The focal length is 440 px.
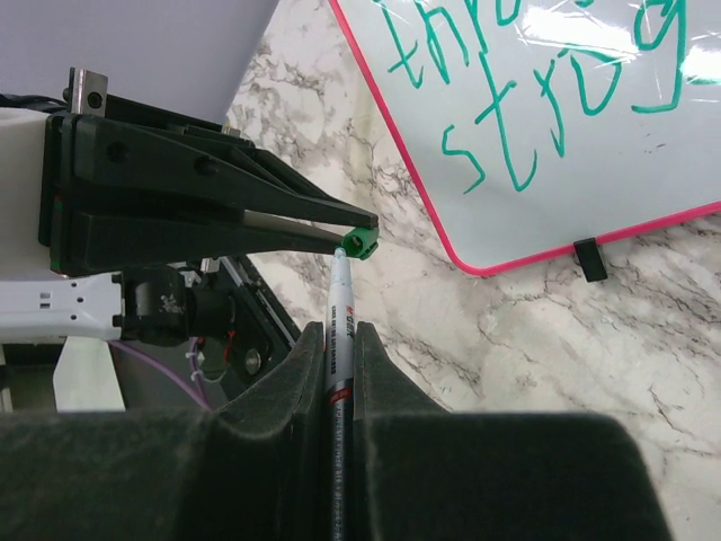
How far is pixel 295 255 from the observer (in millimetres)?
523

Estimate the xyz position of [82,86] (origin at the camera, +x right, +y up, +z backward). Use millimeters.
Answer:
(-104, 69, -162)

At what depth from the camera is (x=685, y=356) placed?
0.892ft

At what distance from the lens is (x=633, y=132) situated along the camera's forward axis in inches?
9.96

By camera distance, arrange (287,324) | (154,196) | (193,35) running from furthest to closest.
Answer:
(193,35) > (287,324) > (154,196)

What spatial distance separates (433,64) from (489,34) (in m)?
0.040

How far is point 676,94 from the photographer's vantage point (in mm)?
237

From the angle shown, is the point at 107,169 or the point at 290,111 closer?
the point at 107,169

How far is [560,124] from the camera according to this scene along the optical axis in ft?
0.888

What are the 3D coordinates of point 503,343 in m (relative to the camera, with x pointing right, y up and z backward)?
(0.110, -0.055, -0.349)

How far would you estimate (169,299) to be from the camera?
1.605 ft

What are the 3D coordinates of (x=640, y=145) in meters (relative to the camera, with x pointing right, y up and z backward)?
(0.161, 0.074, -0.254)

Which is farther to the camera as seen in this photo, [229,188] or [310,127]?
[310,127]

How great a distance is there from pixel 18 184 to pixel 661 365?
1.150ft

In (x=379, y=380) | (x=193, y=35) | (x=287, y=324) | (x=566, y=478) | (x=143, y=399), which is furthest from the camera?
(x=143, y=399)

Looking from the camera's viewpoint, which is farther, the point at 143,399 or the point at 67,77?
the point at 143,399

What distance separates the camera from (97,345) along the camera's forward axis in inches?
32.95

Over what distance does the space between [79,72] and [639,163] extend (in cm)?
28.5

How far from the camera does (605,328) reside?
303mm

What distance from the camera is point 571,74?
257mm

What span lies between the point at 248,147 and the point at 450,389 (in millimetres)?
257

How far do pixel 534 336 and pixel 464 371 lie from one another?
0.216 ft

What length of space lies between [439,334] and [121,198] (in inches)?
11.07
